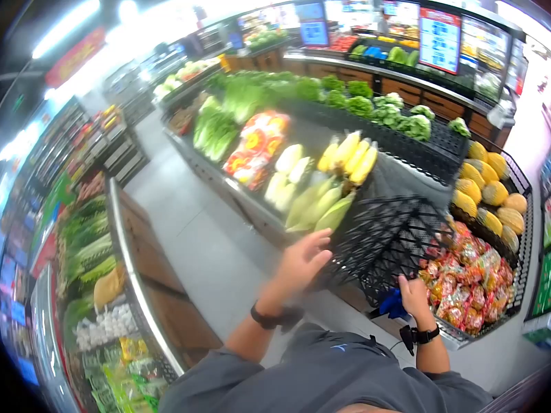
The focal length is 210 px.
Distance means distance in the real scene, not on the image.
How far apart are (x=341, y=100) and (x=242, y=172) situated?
75.4 centimetres

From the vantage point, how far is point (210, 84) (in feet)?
6.48

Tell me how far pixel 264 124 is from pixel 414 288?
44.01 inches

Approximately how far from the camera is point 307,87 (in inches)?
49.71

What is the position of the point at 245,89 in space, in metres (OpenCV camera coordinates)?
(-0.215, -0.792, 1.266)

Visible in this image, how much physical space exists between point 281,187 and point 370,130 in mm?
546

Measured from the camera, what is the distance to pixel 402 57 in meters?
1.66

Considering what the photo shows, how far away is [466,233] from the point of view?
66.9 centimetres

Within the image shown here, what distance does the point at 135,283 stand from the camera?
1.15 metres

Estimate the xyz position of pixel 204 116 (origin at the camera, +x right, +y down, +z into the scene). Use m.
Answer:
(-0.556, -0.677, 1.446)

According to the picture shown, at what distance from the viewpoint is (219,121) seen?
1.28 meters

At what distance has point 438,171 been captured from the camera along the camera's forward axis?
733 millimetres

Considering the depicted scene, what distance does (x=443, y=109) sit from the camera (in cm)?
160.3

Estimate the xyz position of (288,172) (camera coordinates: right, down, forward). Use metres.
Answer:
(0.065, -0.177, 1.088)

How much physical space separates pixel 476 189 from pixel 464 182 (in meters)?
0.09

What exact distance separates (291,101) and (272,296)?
49.55 inches

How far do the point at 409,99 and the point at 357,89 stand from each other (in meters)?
1.35

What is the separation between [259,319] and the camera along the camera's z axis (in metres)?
0.38

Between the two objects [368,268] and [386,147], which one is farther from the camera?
[386,147]
